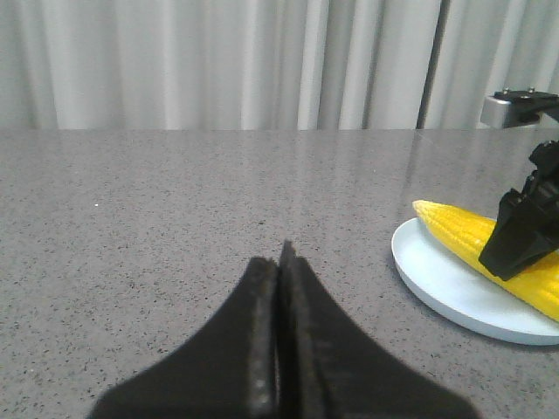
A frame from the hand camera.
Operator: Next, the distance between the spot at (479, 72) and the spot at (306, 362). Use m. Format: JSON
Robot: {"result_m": 0.904}
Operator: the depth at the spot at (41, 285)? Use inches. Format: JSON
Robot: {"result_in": 14.3}
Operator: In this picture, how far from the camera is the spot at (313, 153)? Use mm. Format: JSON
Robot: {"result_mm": 692}
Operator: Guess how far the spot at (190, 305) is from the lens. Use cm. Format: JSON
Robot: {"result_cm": 35.0}
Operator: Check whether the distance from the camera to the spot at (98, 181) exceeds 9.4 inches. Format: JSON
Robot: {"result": true}
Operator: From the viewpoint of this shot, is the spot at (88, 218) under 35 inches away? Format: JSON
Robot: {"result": true}
